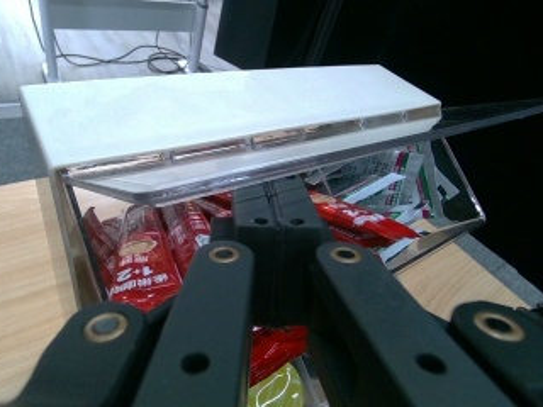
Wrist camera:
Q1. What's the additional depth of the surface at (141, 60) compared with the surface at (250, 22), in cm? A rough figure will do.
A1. 33 cm

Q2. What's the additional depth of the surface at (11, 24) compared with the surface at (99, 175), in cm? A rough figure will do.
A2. 187 cm

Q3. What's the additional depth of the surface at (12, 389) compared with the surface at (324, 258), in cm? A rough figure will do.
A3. 20 cm

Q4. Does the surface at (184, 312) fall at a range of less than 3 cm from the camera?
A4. No

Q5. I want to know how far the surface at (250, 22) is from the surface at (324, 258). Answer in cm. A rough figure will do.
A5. 195 cm

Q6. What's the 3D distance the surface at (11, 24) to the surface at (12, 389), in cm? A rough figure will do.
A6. 247 cm

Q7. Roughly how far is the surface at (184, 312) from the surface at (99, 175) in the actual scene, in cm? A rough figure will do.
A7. 10 cm

